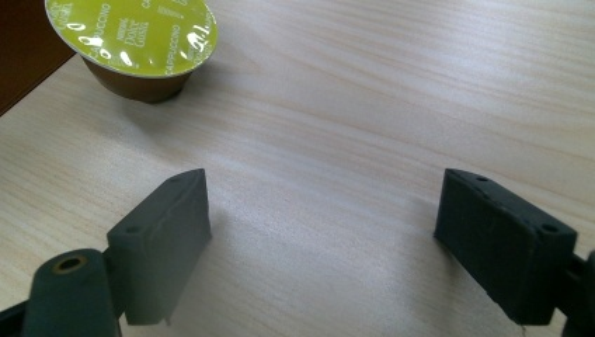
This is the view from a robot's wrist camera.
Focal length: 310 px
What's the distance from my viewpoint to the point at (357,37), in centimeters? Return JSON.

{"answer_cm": 15.2}

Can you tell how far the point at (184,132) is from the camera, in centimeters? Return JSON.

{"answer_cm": 12.6}

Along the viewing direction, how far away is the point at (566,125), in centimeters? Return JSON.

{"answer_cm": 12.6}

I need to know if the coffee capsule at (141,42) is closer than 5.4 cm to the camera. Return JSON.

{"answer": false}

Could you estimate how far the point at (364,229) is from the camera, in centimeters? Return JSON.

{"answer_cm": 10.6}

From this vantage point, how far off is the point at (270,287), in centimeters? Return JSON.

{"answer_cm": 9.7}

